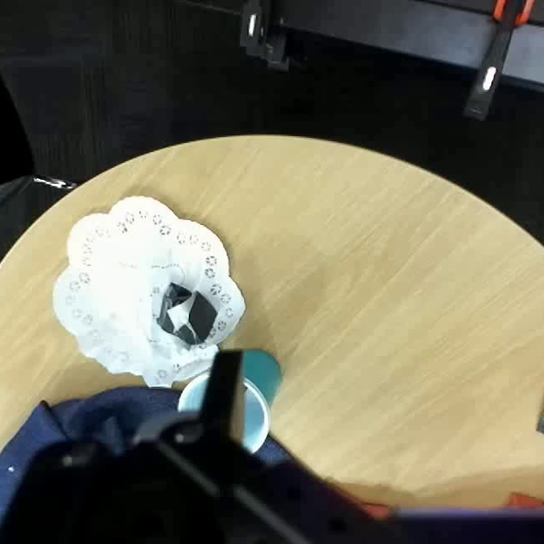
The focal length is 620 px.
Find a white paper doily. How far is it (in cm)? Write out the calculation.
Location: (139, 250)
Edge pixels: (67, 250), (226, 335)
Apparent size = √((226 - 67)² + (335 - 250)²) = 180 px
Actual size ≈ 20.9 cm
Depth = focal length × actual size / apparent size = 620 × 20.9 / 180 = 72.0 cm
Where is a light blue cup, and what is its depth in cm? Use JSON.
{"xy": [263, 376], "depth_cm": 68.9}
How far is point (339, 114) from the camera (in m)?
1.374
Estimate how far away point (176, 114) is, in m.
1.436
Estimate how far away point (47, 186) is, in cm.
145.9
